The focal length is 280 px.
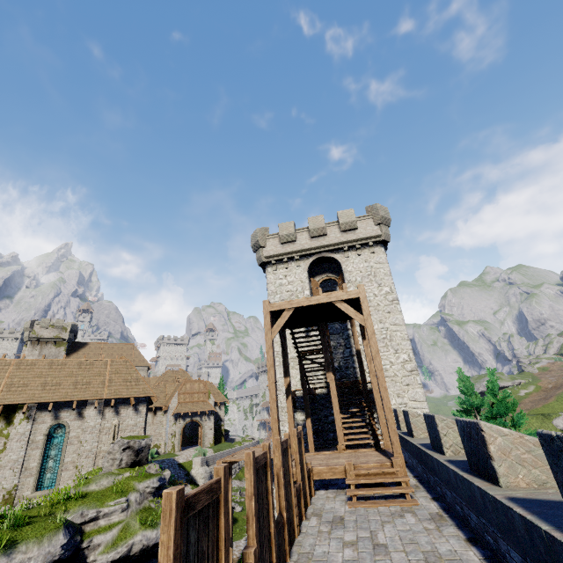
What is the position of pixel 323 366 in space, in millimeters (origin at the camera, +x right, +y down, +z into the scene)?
(2272, 4615, 15305)

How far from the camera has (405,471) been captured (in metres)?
8.55

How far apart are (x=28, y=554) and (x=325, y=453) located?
12345 mm

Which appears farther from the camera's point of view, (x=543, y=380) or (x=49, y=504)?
(x=543, y=380)

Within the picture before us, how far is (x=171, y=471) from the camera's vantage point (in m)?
29.7

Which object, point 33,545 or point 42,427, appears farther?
point 42,427

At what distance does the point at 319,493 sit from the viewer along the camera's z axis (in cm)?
884

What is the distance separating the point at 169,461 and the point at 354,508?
106 ft

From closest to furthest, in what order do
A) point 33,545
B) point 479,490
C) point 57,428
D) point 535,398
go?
1. point 479,490
2. point 33,545
3. point 57,428
4. point 535,398

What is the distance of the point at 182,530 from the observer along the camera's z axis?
240 centimetres

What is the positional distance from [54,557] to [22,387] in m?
12.1

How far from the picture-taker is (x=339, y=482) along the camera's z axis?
9930 millimetres

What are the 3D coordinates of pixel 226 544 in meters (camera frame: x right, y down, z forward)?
(-0.60, 2.88, 3.07)

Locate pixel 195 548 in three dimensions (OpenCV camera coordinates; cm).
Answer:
(-80, 249, 263)

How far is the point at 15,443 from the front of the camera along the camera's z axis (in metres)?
17.8

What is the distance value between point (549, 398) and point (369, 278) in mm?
55945

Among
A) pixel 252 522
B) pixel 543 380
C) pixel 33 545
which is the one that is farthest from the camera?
pixel 543 380

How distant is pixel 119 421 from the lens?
2122 cm

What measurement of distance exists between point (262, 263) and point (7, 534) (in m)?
19.7

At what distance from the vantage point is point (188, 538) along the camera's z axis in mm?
2559

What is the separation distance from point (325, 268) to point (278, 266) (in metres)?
4.09

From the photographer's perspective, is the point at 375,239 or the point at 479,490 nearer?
the point at 479,490

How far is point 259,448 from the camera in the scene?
66.1ft
